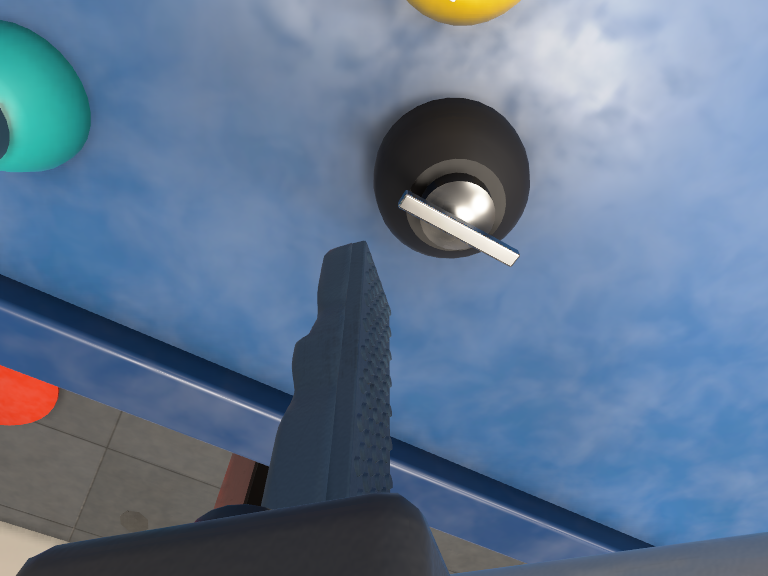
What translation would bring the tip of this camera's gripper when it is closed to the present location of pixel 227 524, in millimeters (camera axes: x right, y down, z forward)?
(-10, 20, -100)

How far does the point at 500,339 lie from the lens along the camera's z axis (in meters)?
0.324

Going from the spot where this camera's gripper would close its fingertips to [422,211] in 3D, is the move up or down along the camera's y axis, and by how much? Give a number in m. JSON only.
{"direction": "up", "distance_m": 0.026}

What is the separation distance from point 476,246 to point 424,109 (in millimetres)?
71

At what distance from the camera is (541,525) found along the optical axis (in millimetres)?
385

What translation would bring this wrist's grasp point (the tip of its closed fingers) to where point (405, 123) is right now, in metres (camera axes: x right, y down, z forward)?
(0.011, -0.071, 0.105)

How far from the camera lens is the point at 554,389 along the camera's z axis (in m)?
0.344

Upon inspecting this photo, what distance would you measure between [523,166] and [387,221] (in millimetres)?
67

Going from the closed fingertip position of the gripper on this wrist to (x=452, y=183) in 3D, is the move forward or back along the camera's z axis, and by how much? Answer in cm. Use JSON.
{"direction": "forward", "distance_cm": 8.2}

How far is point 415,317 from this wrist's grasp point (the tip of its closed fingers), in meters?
0.182

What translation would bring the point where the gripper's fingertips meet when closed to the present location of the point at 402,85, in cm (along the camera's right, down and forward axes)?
(0.9, -9.0, 11.0)

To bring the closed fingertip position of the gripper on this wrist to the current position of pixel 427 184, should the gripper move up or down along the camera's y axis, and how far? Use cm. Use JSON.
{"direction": "up", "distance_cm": 4.1}

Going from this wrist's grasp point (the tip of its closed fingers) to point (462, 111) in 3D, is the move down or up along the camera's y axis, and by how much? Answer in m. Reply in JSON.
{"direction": "up", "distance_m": 0.074}

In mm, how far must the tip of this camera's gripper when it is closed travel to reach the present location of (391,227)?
122

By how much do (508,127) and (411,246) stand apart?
0.070 metres

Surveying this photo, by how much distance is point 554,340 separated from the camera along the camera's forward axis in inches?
12.70

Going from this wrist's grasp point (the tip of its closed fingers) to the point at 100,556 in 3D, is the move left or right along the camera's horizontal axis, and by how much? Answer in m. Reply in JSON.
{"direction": "left", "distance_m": 0.019}

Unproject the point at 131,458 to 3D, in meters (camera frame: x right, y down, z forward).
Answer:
(-0.819, 0.553, 1.727)

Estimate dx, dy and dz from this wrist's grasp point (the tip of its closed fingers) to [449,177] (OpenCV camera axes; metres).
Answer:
(0.028, -0.043, 0.087)

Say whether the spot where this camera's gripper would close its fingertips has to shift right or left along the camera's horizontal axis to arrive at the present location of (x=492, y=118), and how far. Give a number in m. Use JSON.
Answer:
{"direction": "right", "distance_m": 0.049}
